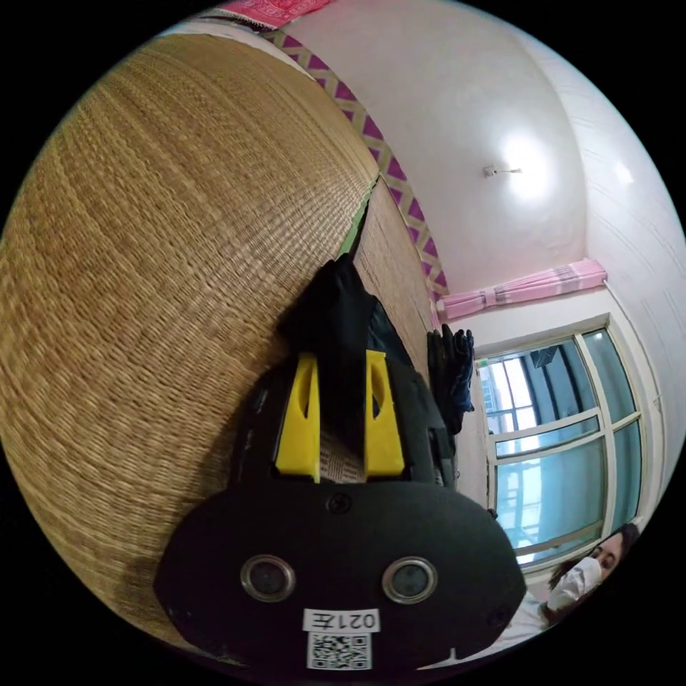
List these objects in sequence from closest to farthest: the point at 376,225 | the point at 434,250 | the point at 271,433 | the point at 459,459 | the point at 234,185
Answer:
the point at 271,433 < the point at 234,185 < the point at 376,225 < the point at 459,459 < the point at 434,250

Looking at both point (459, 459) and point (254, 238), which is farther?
point (459, 459)

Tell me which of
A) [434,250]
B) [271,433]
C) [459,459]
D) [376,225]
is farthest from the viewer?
[434,250]

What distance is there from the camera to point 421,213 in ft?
5.426

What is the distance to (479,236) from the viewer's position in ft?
5.368

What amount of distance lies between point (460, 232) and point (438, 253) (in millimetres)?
344

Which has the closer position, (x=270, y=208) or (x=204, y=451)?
(x=204, y=451)

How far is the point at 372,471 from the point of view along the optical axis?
6.1cm

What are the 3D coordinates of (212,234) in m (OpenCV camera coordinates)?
(-0.100, -0.084, 0.115)

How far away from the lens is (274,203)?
0.177 meters

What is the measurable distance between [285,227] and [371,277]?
0.818 feet

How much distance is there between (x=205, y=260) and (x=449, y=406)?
0.902 meters

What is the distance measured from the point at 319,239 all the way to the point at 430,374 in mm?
707

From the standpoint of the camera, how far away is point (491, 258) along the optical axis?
1.754 m

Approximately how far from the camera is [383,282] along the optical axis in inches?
18.97

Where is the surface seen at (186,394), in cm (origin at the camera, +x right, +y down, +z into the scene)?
(-9.1, 2.6, 9.1)

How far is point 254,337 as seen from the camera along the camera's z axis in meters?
0.142

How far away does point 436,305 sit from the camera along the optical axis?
230.0 cm

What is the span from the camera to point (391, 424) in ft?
0.250

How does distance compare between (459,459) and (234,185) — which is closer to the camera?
(234,185)

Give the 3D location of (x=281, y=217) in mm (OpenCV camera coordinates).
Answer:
(-72, -141, 185)

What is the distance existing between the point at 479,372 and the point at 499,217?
1.595m

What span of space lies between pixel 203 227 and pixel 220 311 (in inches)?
2.62
